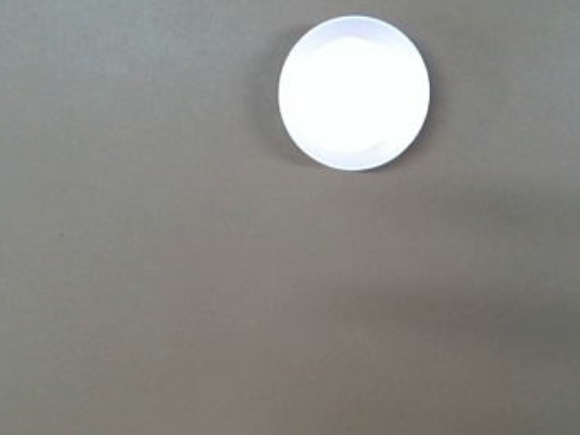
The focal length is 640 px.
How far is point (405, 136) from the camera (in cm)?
53.9
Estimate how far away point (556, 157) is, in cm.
55.7
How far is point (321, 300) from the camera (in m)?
0.59
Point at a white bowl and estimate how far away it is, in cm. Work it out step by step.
Pixel: (356, 85)
Opposite edges: (354, 17), (354, 169)
Size in pixels = 169 − 17 = 152 px
True size ≈ 12.4 cm
Depth = focal length × true size ÷ size in pixels = 640 × 12.4 ÷ 152 = 52.2 cm
